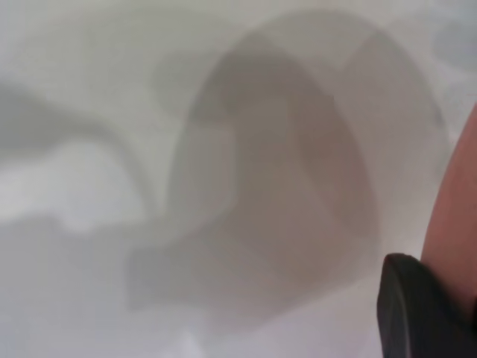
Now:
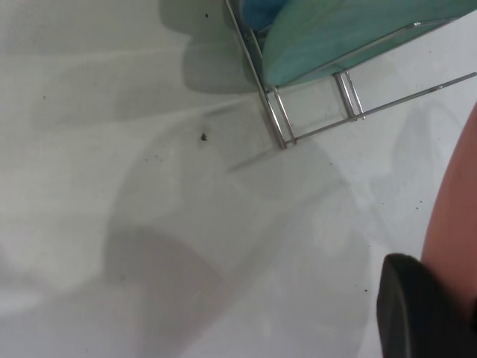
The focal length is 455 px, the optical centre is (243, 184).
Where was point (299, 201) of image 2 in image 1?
out of view
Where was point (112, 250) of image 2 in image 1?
hidden
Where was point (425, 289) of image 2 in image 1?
on the gripper
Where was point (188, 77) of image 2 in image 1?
out of view
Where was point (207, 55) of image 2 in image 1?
out of view
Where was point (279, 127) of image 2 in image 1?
out of view
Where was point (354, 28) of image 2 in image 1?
out of view
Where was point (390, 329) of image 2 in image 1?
on the gripper
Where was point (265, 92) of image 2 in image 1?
out of view
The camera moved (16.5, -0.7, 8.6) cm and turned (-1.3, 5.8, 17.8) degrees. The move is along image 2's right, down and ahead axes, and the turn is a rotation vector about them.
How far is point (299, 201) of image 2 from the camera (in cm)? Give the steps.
Match in image 1: out of view, so can't triangulate
Estimated depth ≈ 30.3 cm
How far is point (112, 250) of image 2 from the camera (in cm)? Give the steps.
Match in image 1: hidden, so can't triangulate
Estimated depth ≈ 22.0 cm
